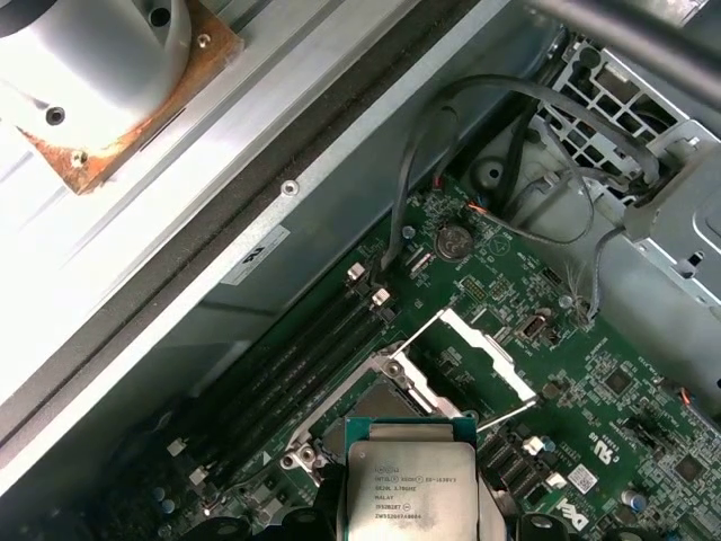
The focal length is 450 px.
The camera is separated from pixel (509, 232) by 0.269 meters.
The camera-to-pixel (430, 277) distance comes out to 0.269 meters.
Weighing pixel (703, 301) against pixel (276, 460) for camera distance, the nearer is pixel (703, 301).
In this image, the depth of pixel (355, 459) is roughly 0.137 meters.
